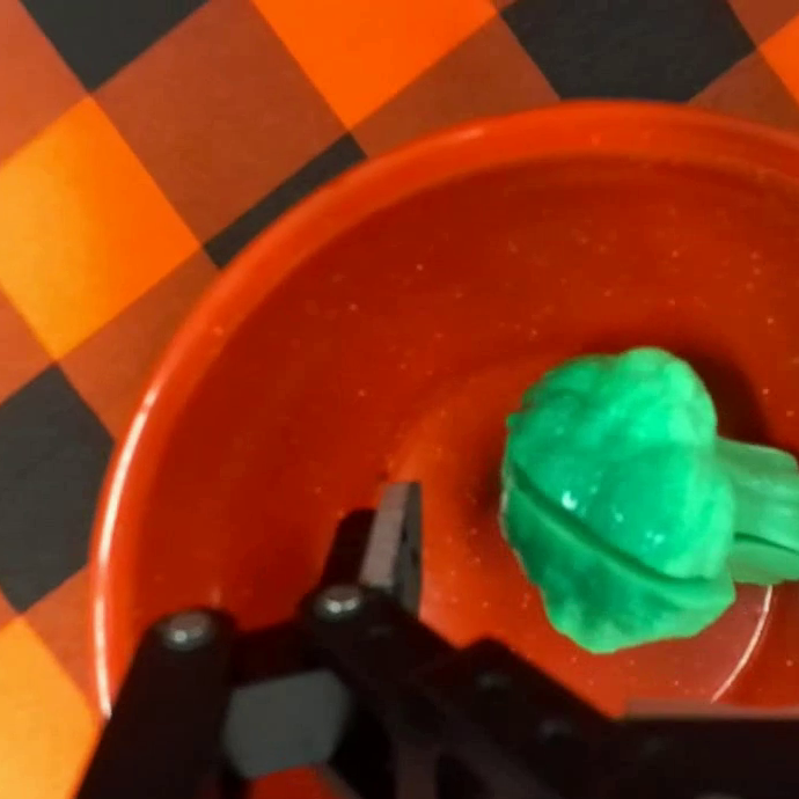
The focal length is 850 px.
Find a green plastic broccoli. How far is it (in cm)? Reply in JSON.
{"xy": [657, 511], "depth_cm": 13.2}
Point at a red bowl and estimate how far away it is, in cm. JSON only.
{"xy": [574, 229], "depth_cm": 14.8}
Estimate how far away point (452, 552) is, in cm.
18.3
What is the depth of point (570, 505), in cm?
13.8
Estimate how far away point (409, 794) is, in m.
0.100
